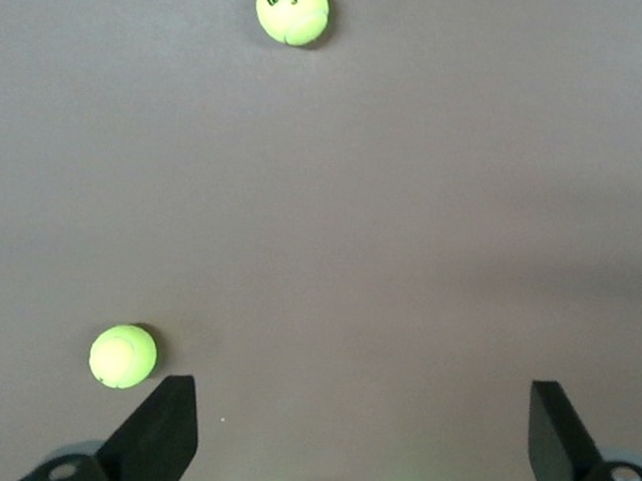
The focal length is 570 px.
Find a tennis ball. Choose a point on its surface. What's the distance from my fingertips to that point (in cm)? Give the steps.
Where the fingertips would meet: pixel (363, 412), depth ≈ 16.4 cm
Tennis ball: pixel (293, 8), depth ≈ 52.9 cm
Forward = object depth − fingertip depth = 52.9 − 16.4 = 36.5 cm
Right of the fingertips ≈ -8.9 cm
Down from the fingertips ≈ -24.0 cm
Straight-line distance = √(forward² + right² + down²) = √(36.5² + (-8.9)² + (-24.0)²) = 44.6 cm
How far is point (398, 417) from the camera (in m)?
0.668
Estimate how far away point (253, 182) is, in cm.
61.9
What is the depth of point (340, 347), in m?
0.652
